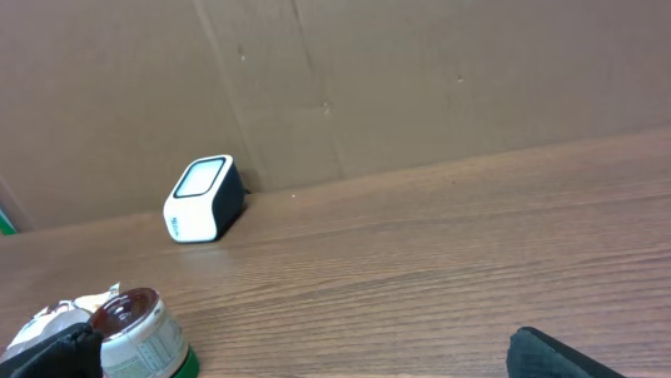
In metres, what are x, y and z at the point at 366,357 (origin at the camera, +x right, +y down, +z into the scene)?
(0.024, 0.134, 0.321)

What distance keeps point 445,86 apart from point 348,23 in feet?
0.514

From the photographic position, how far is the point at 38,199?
86.1 cm

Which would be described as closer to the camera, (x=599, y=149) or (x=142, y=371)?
(x=142, y=371)

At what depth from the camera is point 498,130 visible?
578mm

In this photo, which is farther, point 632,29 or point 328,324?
point 632,29

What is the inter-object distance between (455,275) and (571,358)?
31.5 centimetres

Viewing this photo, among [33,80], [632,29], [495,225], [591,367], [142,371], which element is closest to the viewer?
[591,367]

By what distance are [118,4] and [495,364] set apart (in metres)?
0.679

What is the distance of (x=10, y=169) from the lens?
2.749ft

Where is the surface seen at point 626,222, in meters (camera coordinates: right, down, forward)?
(0.269, 0.031, 0.386)

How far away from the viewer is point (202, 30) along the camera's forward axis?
0.595 meters

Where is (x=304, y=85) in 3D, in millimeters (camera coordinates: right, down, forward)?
(-46, -153, 604)

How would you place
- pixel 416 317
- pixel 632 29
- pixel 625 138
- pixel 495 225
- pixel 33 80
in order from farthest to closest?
pixel 33 80
pixel 625 138
pixel 632 29
pixel 495 225
pixel 416 317

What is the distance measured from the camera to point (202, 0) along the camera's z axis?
574mm

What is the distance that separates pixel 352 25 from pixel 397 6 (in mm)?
62

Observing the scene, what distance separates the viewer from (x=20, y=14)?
25.61 inches

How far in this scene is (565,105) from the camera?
21.51 inches

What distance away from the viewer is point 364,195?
583 millimetres

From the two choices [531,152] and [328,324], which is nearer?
[328,324]

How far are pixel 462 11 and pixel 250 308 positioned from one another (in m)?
0.437

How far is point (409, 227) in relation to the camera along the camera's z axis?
1.564 ft
